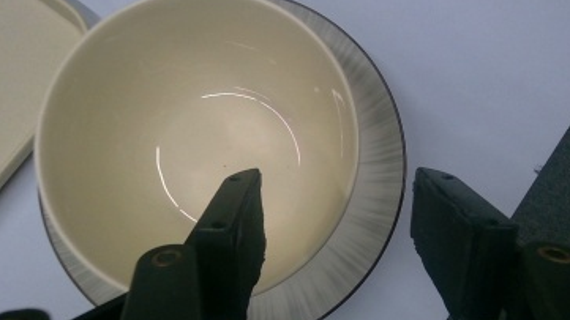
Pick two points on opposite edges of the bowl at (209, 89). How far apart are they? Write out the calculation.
Real size: about 15.7 cm
Opposite edges: (46, 96), (392, 229)
Size in pixels = sqrt((392 - 46)^2 + (229 - 96)^2) = 371 px
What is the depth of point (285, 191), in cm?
18.1
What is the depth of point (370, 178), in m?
0.18
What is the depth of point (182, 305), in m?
0.05
